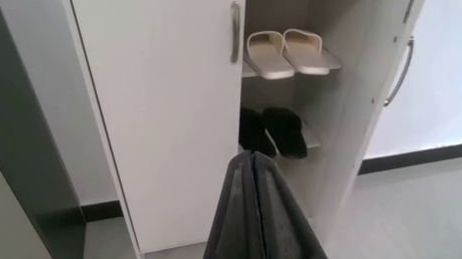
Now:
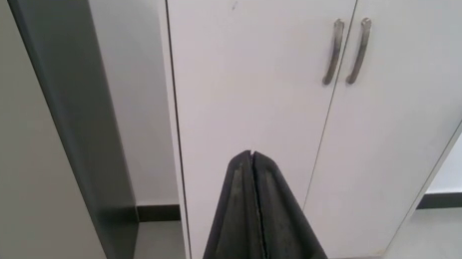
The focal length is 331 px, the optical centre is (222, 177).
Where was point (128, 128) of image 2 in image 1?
[59, 127]
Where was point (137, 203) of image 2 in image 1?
[80, 203]
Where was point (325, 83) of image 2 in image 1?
[233, 61]
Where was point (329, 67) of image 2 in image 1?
[233, 46]
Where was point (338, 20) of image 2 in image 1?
[234, 2]
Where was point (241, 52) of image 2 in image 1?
[150, 37]
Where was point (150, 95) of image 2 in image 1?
[77, 92]
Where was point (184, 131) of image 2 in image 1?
[108, 119]
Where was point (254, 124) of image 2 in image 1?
[175, 105]
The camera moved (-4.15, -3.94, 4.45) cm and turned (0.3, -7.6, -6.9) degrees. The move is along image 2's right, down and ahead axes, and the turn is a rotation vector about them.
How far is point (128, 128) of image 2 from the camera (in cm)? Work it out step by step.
In image 1: (59, 127)
Lens distortion: small
With the camera's turn undone = (59, 127) rotated by (-0.3, 7.6, 6.9) degrees = (117, 116)
Parallax in y = 116 - 128 = -12 px
Pixels from centre = 116 - 177 = -61 px
Depth = (focal length * move down - pixels from centre * move ahead) / parallax = (331 * (-3.94) - (-61) * 4.45) / (-12) = (-1304.14 - (-271.45)) / (-12) = -1032.69 / (-12) = 86.1 cm
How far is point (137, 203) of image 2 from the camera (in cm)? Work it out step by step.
In image 1: (80, 203)
Lens distortion: small
With the camera's turn undone = (80, 203) rotated by (-0.3, 7.6, 6.9) degrees = (127, 190)
Parallax in y = 190 - 203 = -13 px
Pixels from centre = 190 - 177 = 13 px
Depth = (focal length * move down - pixels from centre * move ahead) / parallax = (331 * (-3.94) - 13 * 4.45) / (-13) = (-1304.14 - 57.85) / (-13) = -1361.99 / (-13) = 104.8 cm
